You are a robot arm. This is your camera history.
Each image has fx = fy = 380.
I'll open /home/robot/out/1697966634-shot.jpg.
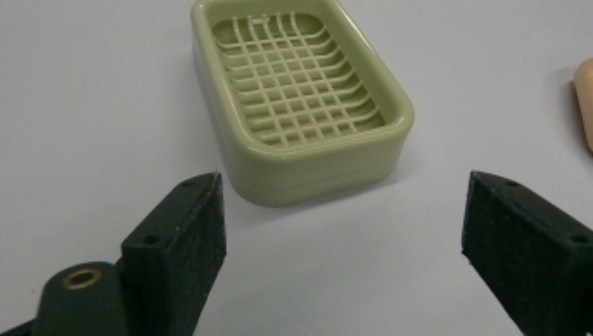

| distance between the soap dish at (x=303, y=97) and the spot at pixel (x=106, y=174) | 0.099 m |
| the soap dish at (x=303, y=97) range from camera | 0.190 m |
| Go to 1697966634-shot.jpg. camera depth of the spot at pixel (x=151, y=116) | 0.195 m |
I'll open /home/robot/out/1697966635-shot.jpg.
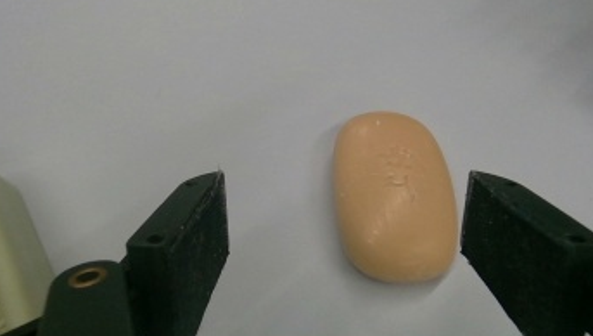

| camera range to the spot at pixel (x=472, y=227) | 0.093 m |
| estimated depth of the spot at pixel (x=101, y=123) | 0.213 m |
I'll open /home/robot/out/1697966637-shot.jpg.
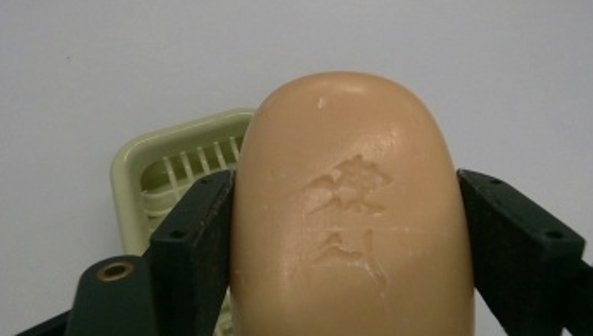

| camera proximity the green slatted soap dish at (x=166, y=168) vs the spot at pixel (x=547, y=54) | The green slatted soap dish at (x=166, y=168) |
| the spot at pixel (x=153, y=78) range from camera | 0.247 m |
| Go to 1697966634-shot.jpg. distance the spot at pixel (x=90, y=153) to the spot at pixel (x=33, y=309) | 0.071 m |
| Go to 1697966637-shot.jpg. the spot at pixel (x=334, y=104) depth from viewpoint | 0.090 m |
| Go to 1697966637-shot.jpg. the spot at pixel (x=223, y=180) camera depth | 0.092 m |
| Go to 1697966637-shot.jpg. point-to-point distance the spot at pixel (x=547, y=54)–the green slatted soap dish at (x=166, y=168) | 0.286 m |
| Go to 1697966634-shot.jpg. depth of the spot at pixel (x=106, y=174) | 0.172 m |
